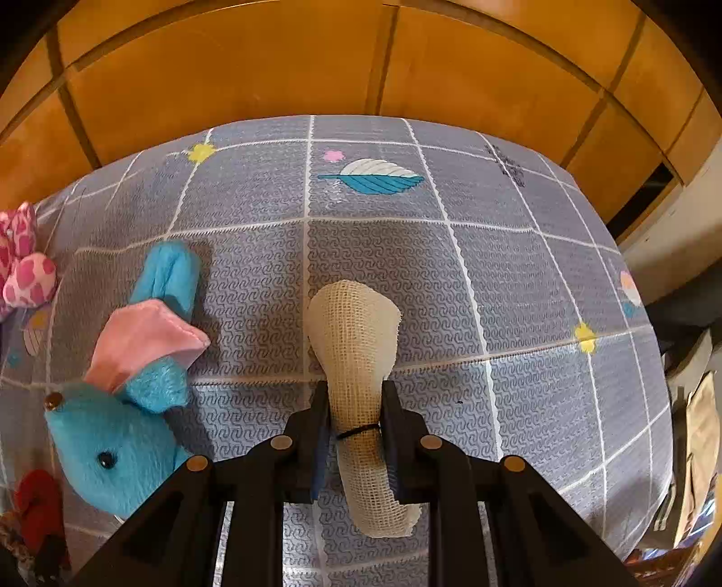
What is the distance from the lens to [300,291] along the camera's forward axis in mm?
159

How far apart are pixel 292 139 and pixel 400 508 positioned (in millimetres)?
281

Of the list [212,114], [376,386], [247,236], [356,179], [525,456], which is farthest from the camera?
[212,114]

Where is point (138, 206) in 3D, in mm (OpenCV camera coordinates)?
(-187, -94, 173)

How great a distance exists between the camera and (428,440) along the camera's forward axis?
7.5 centimetres

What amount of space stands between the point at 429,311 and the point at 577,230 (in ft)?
0.766

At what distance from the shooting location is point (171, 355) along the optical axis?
0.111 meters

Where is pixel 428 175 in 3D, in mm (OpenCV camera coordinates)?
(65, -122, 218)

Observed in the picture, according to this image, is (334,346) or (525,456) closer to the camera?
(334,346)

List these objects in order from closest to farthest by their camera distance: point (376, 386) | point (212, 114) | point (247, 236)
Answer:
point (376, 386) → point (247, 236) → point (212, 114)

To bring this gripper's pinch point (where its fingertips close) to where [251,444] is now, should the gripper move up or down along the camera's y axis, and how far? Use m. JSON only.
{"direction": "down", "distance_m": 0.028}

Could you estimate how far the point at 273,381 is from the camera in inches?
5.34

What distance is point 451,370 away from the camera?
5.84 inches

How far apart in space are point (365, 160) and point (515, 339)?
0.614 ft

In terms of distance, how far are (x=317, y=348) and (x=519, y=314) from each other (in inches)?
5.53

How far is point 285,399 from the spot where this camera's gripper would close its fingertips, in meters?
0.037

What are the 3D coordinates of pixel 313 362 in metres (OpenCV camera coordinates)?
(-0.021, 0.025, 0.143)

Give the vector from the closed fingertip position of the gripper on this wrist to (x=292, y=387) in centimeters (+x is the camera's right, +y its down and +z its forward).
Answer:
(-3.3, 0.0, 0.6)

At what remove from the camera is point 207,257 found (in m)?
0.162

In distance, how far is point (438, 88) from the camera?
0.246 metres

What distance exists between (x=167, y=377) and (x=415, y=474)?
0.339 feet

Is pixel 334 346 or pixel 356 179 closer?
pixel 334 346

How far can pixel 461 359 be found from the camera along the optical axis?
151mm

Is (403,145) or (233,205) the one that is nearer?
(233,205)

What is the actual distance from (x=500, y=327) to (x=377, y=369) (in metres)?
0.105

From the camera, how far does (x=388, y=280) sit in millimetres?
168

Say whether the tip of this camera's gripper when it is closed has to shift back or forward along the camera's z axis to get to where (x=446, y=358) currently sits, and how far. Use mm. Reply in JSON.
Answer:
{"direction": "forward", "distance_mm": 22}
